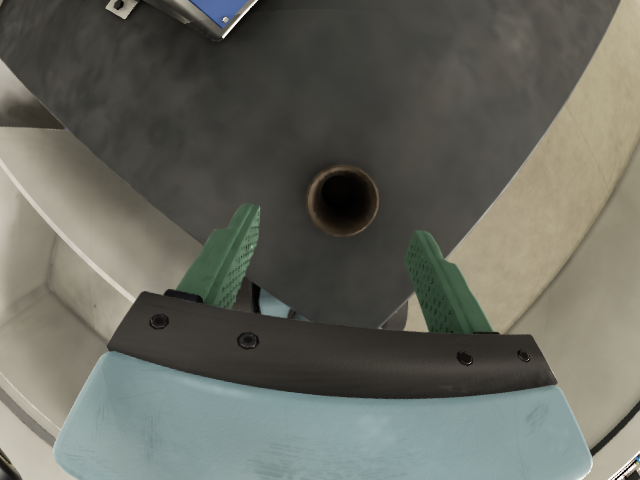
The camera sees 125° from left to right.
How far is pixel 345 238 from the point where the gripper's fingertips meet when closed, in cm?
8.9

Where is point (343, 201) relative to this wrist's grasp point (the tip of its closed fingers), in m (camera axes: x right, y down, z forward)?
(0.010, -0.027, 0.075)

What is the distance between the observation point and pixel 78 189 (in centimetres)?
30.7

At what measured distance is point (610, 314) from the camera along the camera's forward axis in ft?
2.667

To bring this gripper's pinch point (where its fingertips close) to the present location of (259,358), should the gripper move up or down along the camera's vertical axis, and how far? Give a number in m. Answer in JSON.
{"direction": "down", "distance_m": 0.027}

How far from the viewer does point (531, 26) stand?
17.5cm

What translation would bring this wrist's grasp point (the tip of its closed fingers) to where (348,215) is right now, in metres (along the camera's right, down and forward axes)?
(0.013, -0.015, 0.062)

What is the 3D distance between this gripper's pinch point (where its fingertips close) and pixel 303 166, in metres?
0.090

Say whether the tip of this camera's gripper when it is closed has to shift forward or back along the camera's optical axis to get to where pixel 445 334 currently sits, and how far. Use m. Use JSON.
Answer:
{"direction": "back", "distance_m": 0.085}

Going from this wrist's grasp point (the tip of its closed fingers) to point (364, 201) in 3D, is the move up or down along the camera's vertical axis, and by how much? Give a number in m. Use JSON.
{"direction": "up", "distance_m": 0.024}

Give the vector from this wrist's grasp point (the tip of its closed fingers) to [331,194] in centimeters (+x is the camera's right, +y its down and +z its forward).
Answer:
(0.1, -3.2, 7.3)

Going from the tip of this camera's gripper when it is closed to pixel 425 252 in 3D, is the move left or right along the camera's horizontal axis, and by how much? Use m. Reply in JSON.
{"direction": "right", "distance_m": 0.041}

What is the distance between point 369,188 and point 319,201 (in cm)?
4.1

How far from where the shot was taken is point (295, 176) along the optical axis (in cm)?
22.4

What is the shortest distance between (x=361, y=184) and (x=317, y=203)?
0.034 meters

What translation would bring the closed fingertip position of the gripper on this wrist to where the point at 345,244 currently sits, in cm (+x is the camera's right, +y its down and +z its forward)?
(1.3, 0.7, 9.0)

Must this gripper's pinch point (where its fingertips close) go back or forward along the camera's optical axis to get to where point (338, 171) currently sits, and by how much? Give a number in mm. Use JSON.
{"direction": "forward", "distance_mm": 41}

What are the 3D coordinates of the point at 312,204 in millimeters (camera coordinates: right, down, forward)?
(-5, -24, 194)

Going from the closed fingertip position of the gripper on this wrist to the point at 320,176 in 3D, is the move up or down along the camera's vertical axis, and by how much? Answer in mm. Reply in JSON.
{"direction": "up", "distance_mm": 37}

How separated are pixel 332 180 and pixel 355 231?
0.051m
